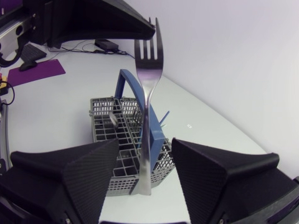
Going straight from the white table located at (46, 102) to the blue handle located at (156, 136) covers 47.9 centimetres.
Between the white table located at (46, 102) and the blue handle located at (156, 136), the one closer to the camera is the blue handle.
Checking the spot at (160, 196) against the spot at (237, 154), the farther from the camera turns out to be the spot at (160, 196).
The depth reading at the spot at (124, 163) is 22.8 centimetres.
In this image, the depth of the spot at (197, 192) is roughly 7.1 centimetres.
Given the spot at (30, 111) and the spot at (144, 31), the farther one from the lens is the spot at (30, 111).
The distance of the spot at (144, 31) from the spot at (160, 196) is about 34.3 centimetres.
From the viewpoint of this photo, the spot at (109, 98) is 36.0 centimetres away.
